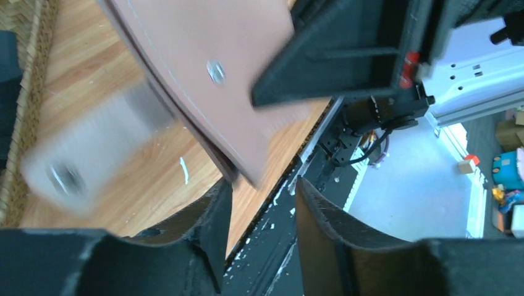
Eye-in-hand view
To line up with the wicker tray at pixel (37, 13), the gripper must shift left.
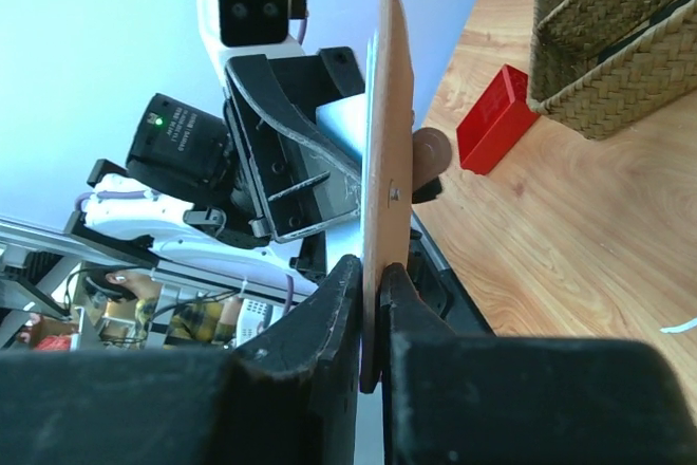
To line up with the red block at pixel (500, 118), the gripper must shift right.
